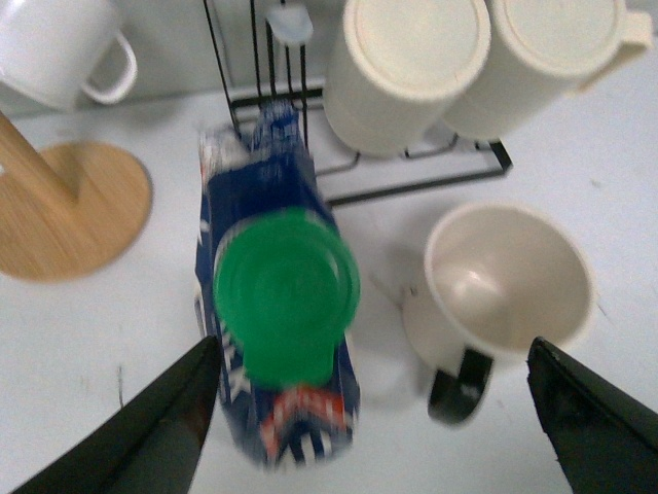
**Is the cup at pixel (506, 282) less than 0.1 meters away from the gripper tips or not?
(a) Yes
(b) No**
(b)

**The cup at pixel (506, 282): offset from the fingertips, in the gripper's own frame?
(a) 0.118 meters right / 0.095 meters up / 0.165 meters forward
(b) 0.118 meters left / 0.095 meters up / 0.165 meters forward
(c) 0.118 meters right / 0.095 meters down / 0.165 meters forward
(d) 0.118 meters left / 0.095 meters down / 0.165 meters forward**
(c)

